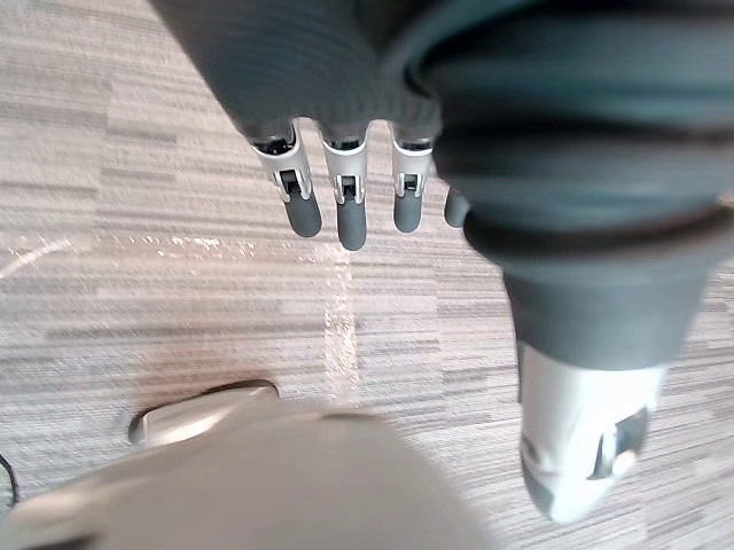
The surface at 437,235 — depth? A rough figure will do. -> 0.67 m
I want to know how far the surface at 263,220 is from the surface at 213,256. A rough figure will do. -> 0.09 m
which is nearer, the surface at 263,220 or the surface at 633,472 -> The surface at 263,220
